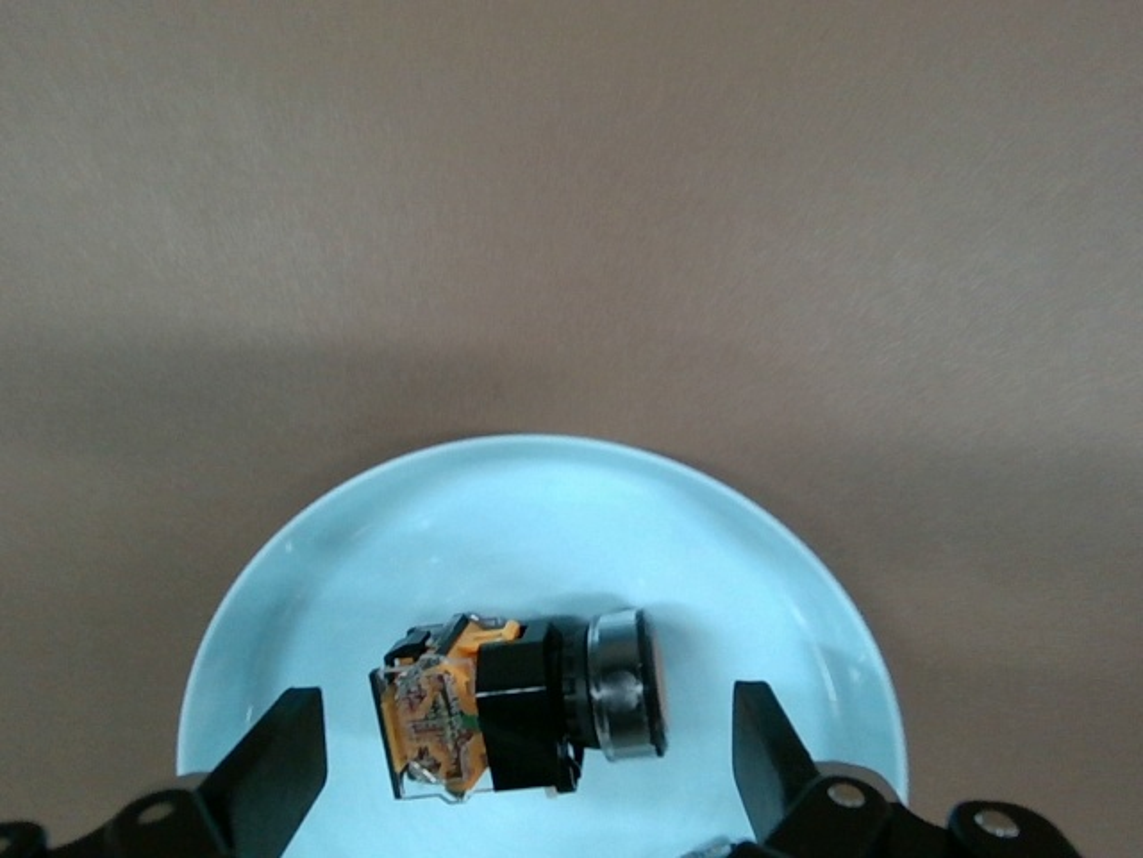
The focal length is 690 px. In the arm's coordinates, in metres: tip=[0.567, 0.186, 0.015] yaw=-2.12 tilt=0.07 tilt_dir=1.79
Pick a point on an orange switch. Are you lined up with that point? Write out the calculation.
Orange switch: at (509, 706)
Going straight down, the gripper lands at: (533, 698)
Offset right in the picture ≈ -0.005 m
Offset up in the picture ≈ 0.002 m
Picture right, in the arm's axes = (cos(yaw), sin(yaw)) = (cos(-2.12), sin(-2.12)) = (-0.522, -0.853)
Picture up, in the arm's axes = (-sin(yaw), cos(yaw)) = (0.853, -0.522)
Move = offset right * picture right + offset up * picture up = -0.005 * (-0.522, -0.853) + 0.002 * (0.853, -0.522) = (0.004, 0.003) m
Target = tip + move = (0.567, 0.186) + (0.004, 0.003) = (0.571, 0.189) m
Length of the move = sqrt(0.004^2 + 0.003^2) = 0.005 m
Lined up (within 0.02 m)? 0.005 < 0.02, so yes
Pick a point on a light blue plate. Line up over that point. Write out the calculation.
Light blue plate: at (536, 517)
Going straight down, the gripper lands at: (533, 698)
Offset right in the picture ≈ 0.000 m
Offset up in the picture ≈ 0.039 m
Picture right, in the arm's axes = (cos(yaw), sin(yaw)) = (cos(-2.12), sin(-2.12)) = (-0.522, -0.853)
Picture up, in the arm's axes = (-sin(yaw), cos(yaw)) = (0.853, -0.522)
Move = offset right * picture right + offset up * picture up = 0.000 * (-0.522, -0.853) + 0.039 * (0.853, -0.522) = (0.033, -0.020) m
Target = tip + move = (0.567, 0.186) + (0.033, -0.020) = (0.600, 0.166) m
Length of the move = sqrt(0.033^2 + (-0.020)^2) = 0.039 m
Lined up before the move (within 0.02 m)? 0.039 >= 0.02, so no
